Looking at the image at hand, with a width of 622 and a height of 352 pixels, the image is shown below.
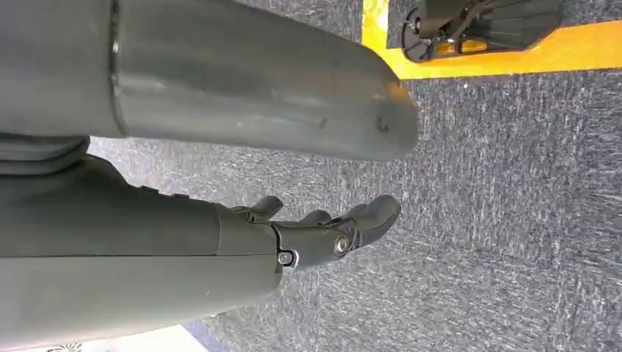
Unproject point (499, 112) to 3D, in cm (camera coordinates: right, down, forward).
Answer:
(33.7, -11.8, 56.3)

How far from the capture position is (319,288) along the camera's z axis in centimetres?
95.3

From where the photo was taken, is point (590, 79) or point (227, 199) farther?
point (227, 199)

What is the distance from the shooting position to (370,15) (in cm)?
70.3

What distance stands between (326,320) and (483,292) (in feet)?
1.586

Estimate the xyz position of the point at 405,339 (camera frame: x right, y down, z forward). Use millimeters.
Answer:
(231, 398, 778)

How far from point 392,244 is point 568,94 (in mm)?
448

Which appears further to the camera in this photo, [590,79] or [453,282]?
[453,282]

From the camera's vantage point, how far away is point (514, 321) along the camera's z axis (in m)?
0.603

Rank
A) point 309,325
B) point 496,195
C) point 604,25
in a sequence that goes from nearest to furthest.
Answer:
point 604,25 → point 496,195 → point 309,325

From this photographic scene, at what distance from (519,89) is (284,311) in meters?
0.931

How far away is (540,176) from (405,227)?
0.934 ft

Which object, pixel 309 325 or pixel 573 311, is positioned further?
pixel 309 325

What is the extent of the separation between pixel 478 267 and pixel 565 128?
0.975ft

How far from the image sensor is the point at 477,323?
652mm

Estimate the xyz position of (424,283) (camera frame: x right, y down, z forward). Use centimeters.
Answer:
(25.7, 24.0, 71.9)

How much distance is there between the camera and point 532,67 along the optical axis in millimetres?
521

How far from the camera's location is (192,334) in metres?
1.617

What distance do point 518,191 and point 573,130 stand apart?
0.128 m

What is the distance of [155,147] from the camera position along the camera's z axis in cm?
155.1

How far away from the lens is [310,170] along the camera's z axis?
0.897 m

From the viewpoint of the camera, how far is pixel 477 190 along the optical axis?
23.97 inches

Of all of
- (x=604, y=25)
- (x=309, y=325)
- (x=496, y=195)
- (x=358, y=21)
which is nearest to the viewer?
(x=604, y=25)
